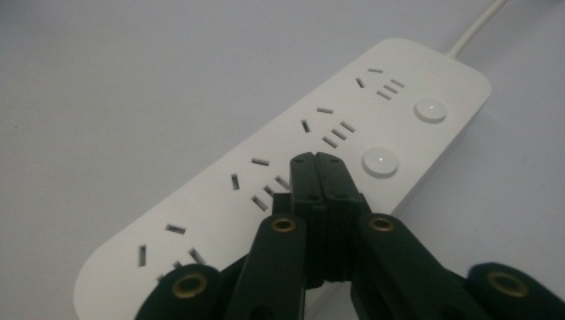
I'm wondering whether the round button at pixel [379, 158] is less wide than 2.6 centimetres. Yep.
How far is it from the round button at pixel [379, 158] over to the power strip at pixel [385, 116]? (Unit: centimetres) About 2.7 centimetres, straight-line.
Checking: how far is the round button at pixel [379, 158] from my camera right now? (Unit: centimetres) I'd say 12.3 centimetres.
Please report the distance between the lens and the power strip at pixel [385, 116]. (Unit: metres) Estimated at 0.139 metres.
